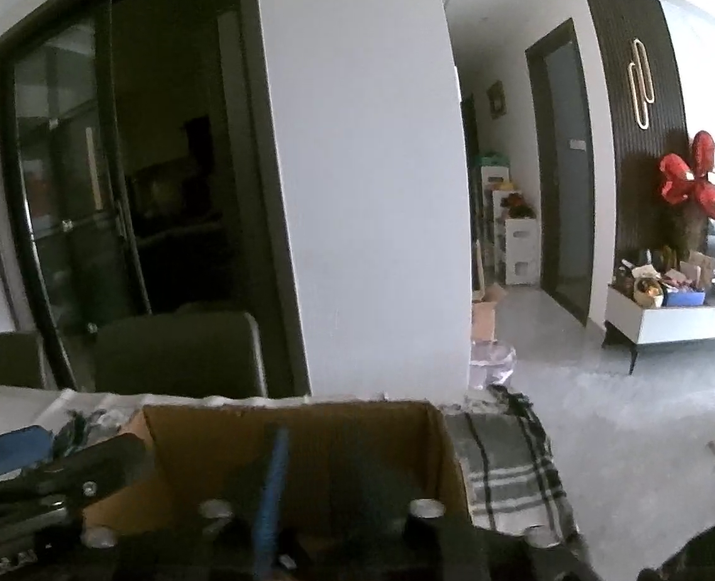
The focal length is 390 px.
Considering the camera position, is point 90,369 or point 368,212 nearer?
point 368,212

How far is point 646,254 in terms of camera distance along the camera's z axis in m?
1.802

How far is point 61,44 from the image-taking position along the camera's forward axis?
1.127 meters

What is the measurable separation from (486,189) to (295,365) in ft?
9.737

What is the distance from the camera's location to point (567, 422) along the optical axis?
4.764ft

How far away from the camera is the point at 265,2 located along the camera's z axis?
39.87 inches

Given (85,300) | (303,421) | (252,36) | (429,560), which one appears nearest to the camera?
(429,560)

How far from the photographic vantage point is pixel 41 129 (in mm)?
1250

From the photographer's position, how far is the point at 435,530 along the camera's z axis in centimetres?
6.7

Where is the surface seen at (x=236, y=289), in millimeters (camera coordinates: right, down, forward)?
(-485, -8, 1507)

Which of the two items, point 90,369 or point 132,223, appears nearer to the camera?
point 132,223

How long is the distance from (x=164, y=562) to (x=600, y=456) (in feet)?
5.397

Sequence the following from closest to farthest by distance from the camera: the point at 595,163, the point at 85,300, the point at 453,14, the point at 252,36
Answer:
the point at 252,36 < the point at 85,300 < the point at 595,163 < the point at 453,14

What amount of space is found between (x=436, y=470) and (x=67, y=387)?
7.006ft

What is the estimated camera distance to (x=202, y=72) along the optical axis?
1.268m

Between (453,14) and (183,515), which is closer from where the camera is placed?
(183,515)

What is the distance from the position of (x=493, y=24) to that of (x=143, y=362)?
354.4 centimetres

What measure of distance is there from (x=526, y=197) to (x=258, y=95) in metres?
2.912

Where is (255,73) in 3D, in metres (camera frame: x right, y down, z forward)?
(-0.311, -0.717, 1.096)

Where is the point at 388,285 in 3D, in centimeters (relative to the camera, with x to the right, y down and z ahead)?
(10.5, -1.6, 128.9)

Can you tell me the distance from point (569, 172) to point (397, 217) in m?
2.128

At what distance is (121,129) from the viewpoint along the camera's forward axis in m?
1.286

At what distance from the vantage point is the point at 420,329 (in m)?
1.333
